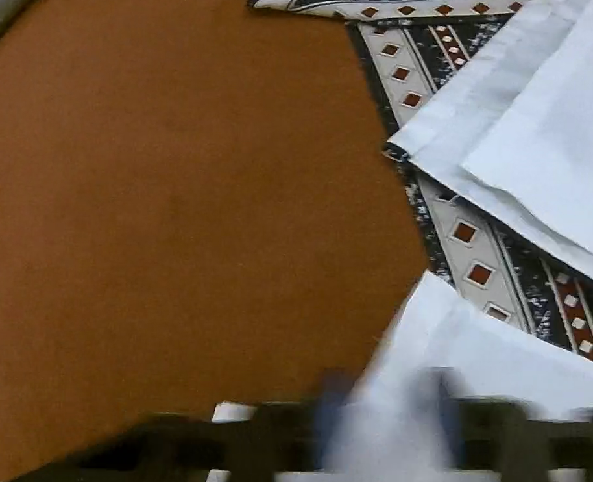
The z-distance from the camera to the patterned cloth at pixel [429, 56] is 10 in.
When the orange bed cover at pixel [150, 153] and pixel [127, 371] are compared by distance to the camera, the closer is pixel [127, 371].
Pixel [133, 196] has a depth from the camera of 12 in.
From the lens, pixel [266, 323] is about 10 in away.
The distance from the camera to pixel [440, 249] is 9 in.
